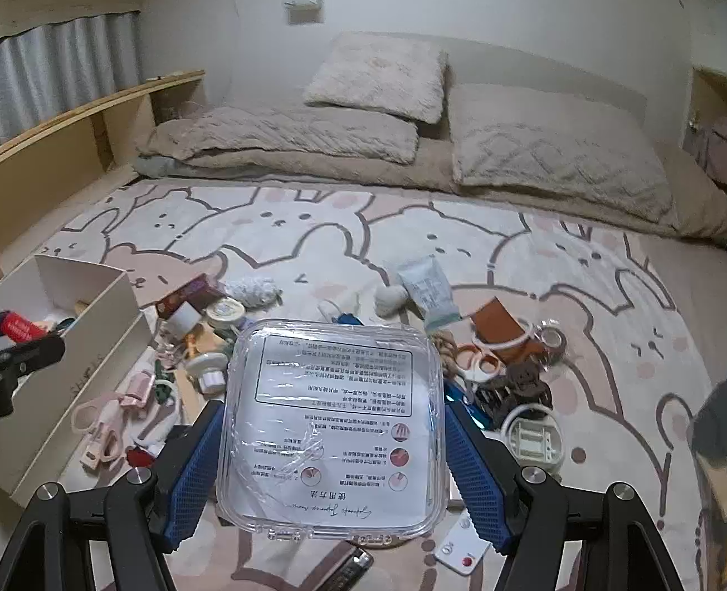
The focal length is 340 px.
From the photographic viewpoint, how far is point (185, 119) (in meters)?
0.92

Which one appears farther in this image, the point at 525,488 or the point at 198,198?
the point at 198,198

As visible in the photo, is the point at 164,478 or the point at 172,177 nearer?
the point at 164,478

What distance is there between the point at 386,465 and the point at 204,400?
0.32m

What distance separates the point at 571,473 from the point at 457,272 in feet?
1.16

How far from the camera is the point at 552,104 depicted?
793 mm

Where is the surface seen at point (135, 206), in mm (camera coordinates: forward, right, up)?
(739, -592, 246)

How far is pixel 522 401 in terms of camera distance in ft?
1.05

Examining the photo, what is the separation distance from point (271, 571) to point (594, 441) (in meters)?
0.36

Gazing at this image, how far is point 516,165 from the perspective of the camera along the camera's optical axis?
2.439ft

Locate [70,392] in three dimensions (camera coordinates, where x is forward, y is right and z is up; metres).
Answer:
(0.270, -0.326, -0.105)

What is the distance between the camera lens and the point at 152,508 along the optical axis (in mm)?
55

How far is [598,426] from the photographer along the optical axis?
1.034 feet

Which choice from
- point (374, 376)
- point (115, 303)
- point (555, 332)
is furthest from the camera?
point (555, 332)

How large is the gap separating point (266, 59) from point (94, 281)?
1.09 m

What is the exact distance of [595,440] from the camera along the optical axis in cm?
30.2

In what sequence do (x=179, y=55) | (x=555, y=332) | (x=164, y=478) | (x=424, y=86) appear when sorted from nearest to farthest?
(x=164, y=478)
(x=555, y=332)
(x=424, y=86)
(x=179, y=55)

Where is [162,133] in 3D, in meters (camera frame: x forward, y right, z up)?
(0.877, -0.624, 0.531)

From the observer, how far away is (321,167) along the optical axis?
82.4cm

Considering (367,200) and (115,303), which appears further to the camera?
(367,200)

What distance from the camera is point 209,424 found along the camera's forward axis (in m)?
0.09

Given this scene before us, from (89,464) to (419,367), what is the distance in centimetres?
36.5

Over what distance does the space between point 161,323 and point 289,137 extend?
60.0 cm
